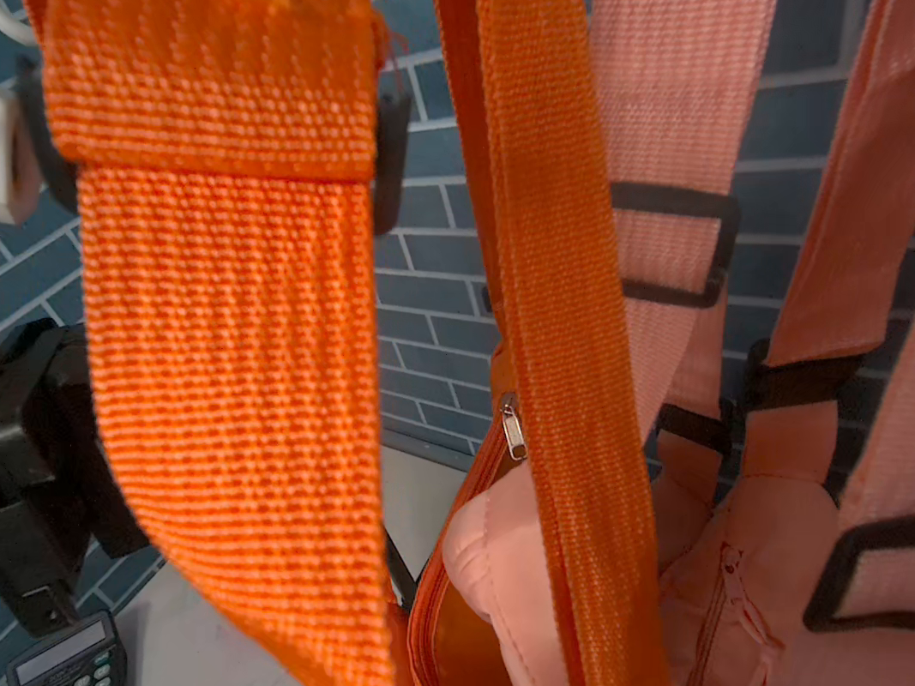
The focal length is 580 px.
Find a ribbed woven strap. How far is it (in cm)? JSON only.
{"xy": [210, 16], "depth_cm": 6.4}
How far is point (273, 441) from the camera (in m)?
0.065
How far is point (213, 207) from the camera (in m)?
0.064
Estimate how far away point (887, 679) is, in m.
0.139
